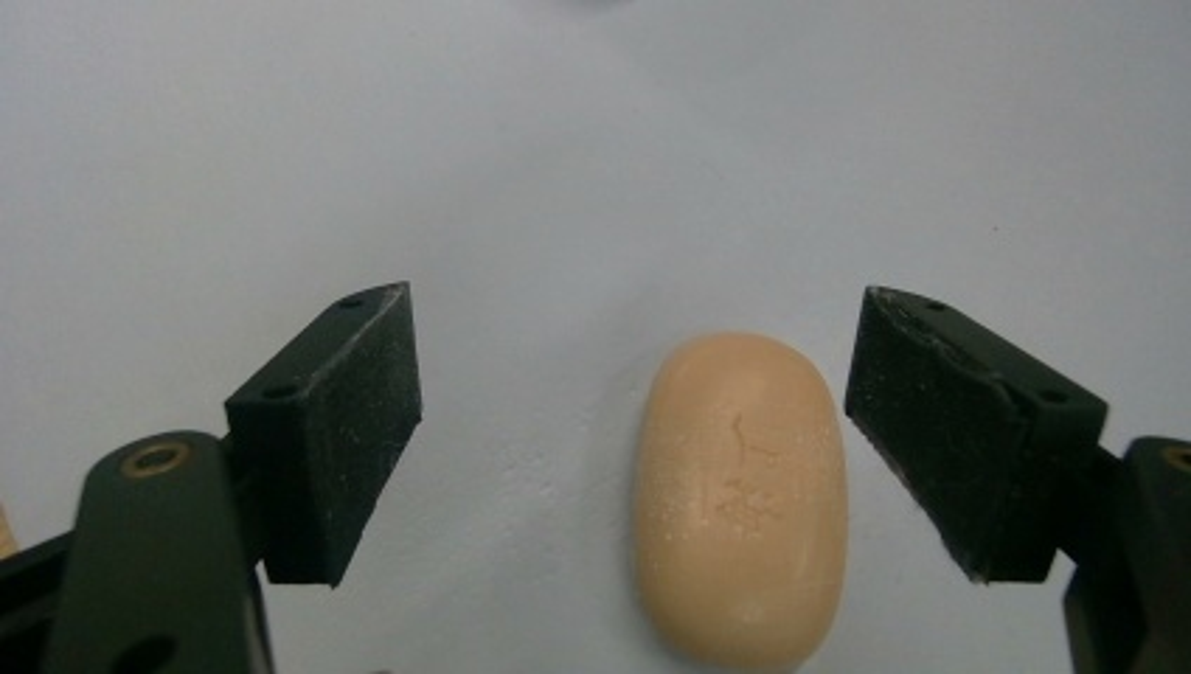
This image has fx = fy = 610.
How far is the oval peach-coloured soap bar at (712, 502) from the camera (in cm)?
16.1
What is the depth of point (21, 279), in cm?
20.7
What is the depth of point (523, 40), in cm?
26.0
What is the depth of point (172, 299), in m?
0.206
